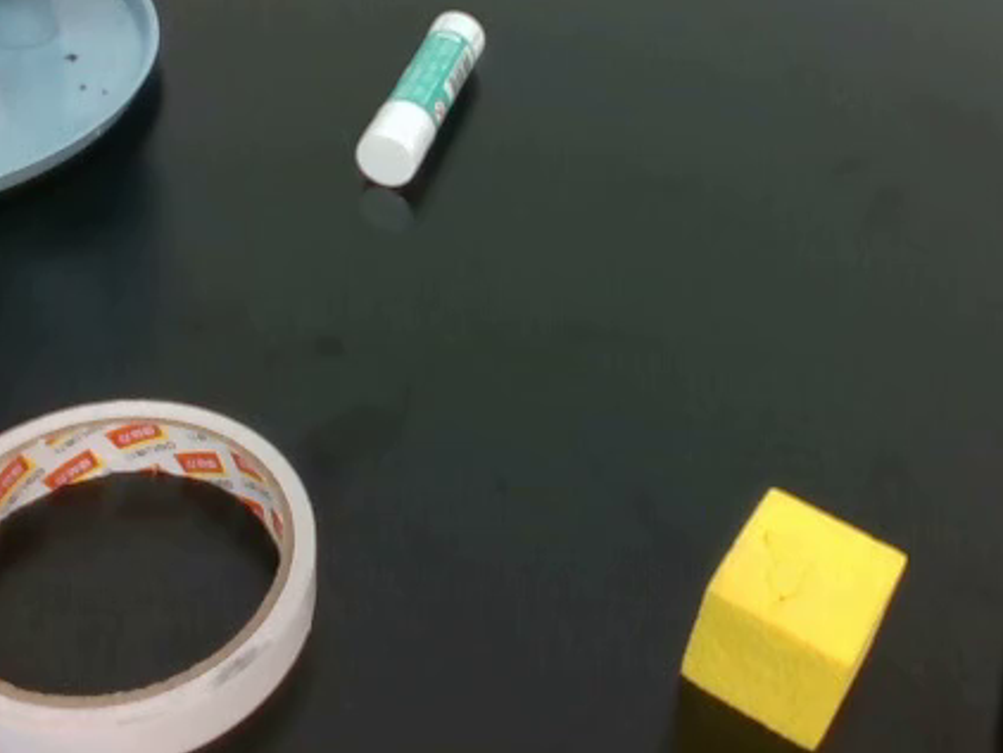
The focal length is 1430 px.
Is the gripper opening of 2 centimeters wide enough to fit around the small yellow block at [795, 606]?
no
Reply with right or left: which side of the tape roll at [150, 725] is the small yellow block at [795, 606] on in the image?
right
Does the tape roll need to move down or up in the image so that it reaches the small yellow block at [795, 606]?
up
